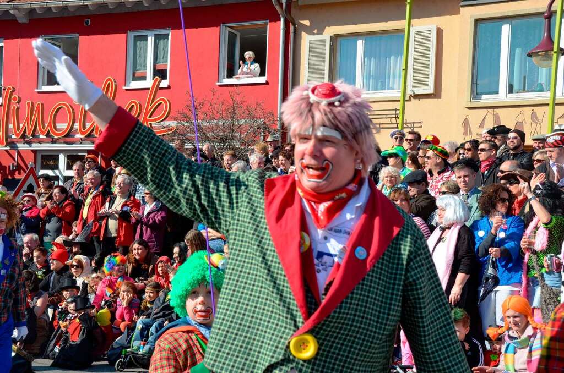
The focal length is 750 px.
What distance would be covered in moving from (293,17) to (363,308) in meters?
15.5

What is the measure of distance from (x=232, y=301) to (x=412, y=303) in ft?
2.15

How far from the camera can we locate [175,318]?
795 cm

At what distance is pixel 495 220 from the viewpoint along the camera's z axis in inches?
277

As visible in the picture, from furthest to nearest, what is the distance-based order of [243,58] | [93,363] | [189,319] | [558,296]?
1. [243,58]
2. [93,363]
3. [558,296]
4. [189,319]

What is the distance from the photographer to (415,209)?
26.4 feet

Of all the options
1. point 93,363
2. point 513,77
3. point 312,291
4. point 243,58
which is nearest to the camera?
point 312,291

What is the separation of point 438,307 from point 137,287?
7.08m

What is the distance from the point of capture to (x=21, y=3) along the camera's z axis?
65.7 feet

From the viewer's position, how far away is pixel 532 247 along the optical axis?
669 cm

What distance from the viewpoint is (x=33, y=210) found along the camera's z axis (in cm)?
1297

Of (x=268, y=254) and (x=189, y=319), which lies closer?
(x=268, y=254)

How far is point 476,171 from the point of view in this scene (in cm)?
830

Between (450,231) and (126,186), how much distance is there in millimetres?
5802

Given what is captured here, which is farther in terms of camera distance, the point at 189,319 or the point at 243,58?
the point at 243,58

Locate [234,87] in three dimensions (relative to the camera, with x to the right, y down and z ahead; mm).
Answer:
(-1131, -2375, 17922)

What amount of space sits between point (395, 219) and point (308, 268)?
1.27 ft

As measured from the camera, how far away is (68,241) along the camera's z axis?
11.4 metres

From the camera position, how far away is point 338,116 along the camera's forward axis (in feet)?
8.92

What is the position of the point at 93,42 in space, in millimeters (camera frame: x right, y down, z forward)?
(-4974, -3824, 19734)

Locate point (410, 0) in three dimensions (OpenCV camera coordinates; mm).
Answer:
(2321, -3379, 13523)

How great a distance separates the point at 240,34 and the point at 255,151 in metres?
7.21

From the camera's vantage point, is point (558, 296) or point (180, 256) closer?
point (558, 296)
